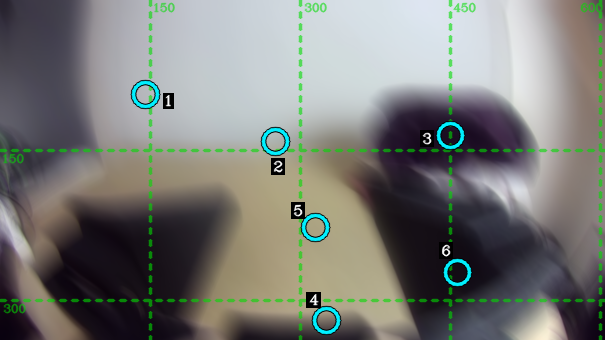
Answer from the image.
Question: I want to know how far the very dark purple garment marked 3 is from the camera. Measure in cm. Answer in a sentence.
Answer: It's 24.5 centimetres away.

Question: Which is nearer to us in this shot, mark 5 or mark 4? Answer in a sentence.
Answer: That would be mark 4.

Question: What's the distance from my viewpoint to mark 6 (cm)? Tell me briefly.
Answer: Approximately 4.0 centimetres.

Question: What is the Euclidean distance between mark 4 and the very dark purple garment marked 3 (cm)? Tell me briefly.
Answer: Roughly 26.9 centimetres in a straight line.

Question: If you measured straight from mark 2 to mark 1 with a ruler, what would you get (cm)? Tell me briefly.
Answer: Just about 66.0 centimetres.

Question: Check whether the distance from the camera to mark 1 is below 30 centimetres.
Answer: No

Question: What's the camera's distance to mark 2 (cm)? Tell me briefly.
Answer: Estimated at 73.2 centimetres.

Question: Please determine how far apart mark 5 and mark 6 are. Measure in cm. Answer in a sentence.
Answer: It comes to 27.6 centimetres.

